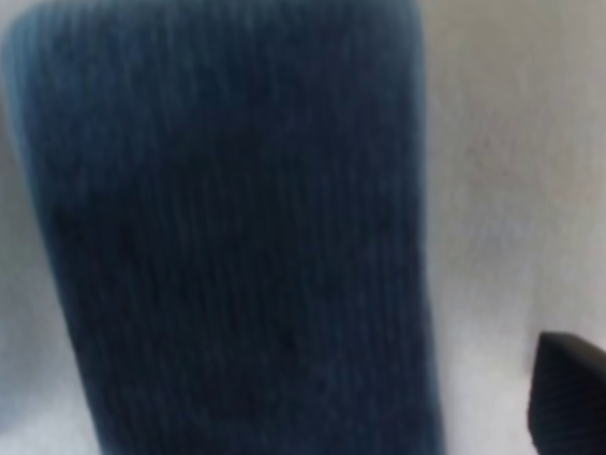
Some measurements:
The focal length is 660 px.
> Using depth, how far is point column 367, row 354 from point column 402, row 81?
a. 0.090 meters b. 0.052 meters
b. 0.052 meters
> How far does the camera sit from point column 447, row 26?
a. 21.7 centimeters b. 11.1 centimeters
b. 11.1 centimeters
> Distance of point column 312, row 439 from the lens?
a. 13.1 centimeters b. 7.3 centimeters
a. 13.1 centimeters
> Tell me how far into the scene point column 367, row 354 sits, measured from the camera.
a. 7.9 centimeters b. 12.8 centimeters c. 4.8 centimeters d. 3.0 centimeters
b. 12.8 centimeters
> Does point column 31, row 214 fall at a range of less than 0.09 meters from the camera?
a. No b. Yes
a. No
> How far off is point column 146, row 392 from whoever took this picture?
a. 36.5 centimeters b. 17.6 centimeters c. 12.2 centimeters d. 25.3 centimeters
c. 12.2 centimeters
